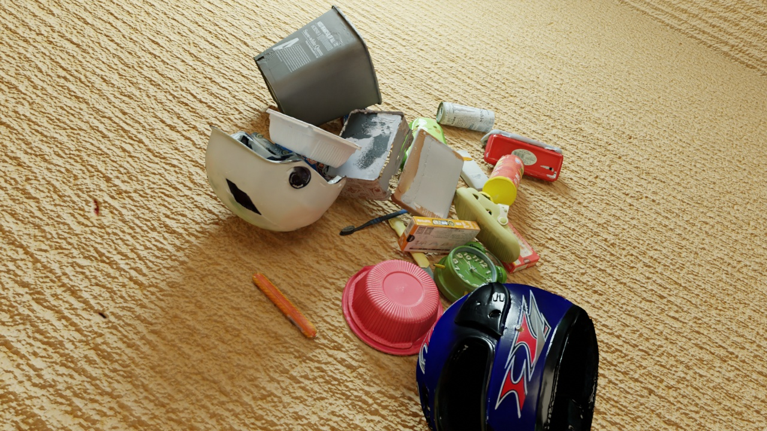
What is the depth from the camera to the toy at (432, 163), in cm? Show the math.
Edges: (443, 141), (412, 213)
Physical size across the view ≈ 18.0 cm
Size in pixels = √((443 - 412)² + (213 - 141)²) = 78 px
Focal length ≈ 550 px
Depth = focal length × physical size / size in pixels = 550 × 18.0 / 78 = 126.9 cm
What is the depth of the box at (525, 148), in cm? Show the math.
Edges: (481, 140), (562, 165)
Physical size across the view ≈ 21.5 cm
Size in pixels = √((562 - 481)² + (165 - 140)²) = 85 px
Depth = focal length × physical size / size in pixels = 550 × 21.5 / 85 = 139.1 cm
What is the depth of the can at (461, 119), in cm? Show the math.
Edges: (437, 111), (494, 122)
Physical size across the view ≈ 15.4 cm
Size in pixels = √((494 - 437)² + (122 - 111)²) = 58 px
Depth = focal length × physical size / size in pixels = 550 × 15.4 / 58 = 146.0 cm
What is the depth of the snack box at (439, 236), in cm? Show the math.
Edges: (402, 233), (476, 235)
Physical size across the view ≈ 14.7 cm
Size in pixels = √((476 - 402)² + (235 - 233)²) = 74 px
Depth = focal length × physical size / size in pixels = 550 × 14.7 / 74 = 109.3 cm
